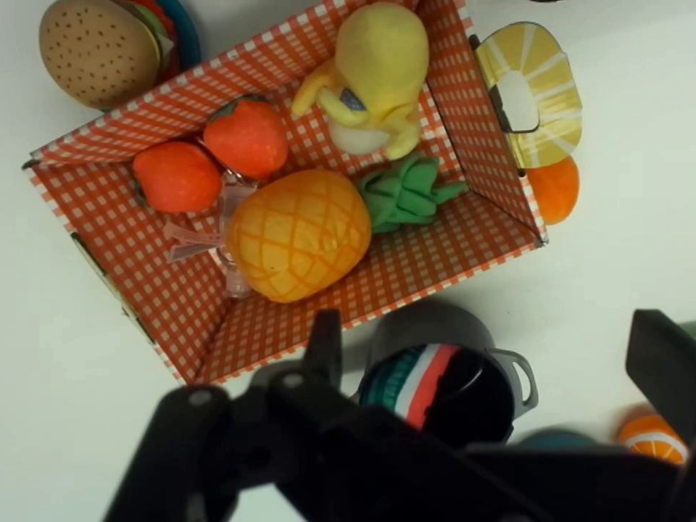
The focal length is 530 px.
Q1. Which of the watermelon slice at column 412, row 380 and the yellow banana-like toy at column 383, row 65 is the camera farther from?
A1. the watermelon slice

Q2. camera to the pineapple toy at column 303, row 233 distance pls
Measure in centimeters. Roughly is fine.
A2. 33 centimeters

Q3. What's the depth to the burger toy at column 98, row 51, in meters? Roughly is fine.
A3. 0.32 meters

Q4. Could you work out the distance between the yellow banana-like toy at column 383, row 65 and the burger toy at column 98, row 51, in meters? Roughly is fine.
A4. 0.17 meters

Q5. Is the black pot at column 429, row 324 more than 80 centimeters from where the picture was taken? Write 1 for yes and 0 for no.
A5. 0

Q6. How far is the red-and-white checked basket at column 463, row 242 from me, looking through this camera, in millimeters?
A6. 347 millimeters

